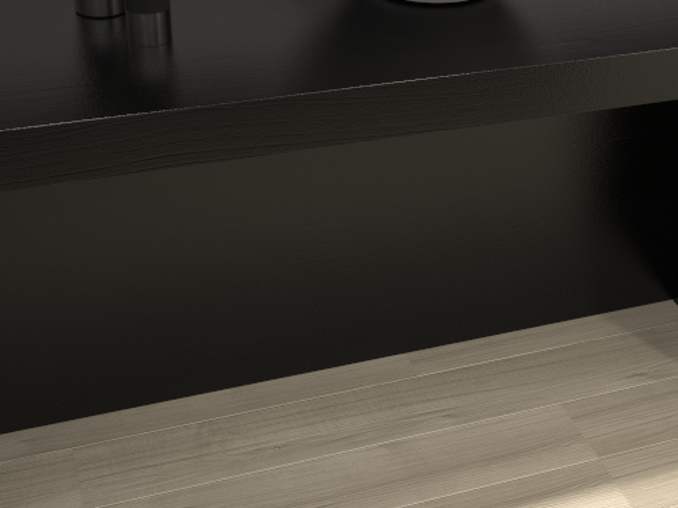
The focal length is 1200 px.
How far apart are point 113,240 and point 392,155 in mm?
519

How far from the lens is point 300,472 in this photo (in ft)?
7.18

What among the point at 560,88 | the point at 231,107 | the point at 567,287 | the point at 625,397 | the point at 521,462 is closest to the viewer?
the point at 231,107

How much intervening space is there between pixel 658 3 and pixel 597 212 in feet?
2.20

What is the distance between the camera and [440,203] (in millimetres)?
2297

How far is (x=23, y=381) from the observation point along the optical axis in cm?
223

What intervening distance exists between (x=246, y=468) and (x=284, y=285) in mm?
338

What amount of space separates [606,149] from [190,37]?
992mm

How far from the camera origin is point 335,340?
240 centimetres

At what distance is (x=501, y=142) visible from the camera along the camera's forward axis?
2.26 m

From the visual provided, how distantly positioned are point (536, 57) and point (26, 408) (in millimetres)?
1176

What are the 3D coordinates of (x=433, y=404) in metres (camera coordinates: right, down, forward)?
(0.18, 0.29, 2.34)

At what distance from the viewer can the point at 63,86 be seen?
156cm

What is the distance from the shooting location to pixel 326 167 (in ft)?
7.15

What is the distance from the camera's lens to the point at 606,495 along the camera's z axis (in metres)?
2.13

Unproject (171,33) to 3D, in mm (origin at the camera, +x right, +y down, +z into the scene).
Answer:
(-235, -310, 1684)

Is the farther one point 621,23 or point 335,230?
point 335,230

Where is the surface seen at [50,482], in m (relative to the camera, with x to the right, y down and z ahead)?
(-0.50, 0.39, 2.17)

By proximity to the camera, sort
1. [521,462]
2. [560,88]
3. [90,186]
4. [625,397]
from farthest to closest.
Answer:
[625,397] → [521,462] → [90,186] → [560,88]

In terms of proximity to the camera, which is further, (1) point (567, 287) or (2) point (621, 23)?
(1) point (567, 287)

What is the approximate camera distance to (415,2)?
182cm

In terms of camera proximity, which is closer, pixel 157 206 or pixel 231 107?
pixel 231 107

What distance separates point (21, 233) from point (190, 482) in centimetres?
52
